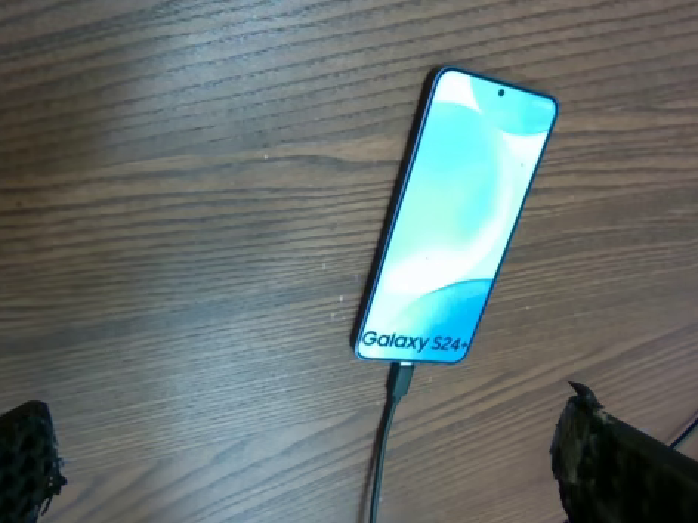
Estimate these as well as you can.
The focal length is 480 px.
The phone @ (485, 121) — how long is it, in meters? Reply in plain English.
Measured along its longest side, the phone @ (485, 121) is about 0.155 m.
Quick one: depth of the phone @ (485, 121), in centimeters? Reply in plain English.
From the lens, the phone @ (485, 121) is about 23.6 cm away.
